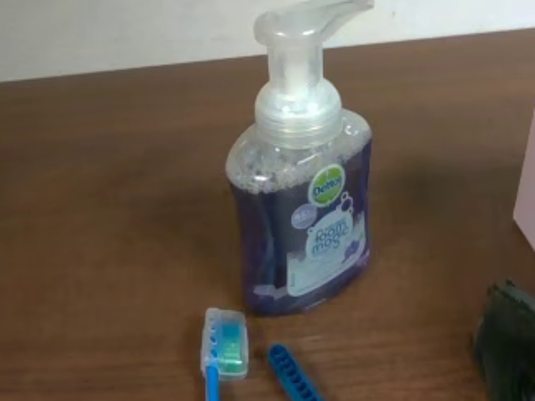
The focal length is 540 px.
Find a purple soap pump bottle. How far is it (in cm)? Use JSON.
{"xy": [298, 158], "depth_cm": 25.6}
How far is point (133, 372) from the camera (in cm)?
28.5
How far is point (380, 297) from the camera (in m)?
0.307
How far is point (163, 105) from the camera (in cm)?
55.4
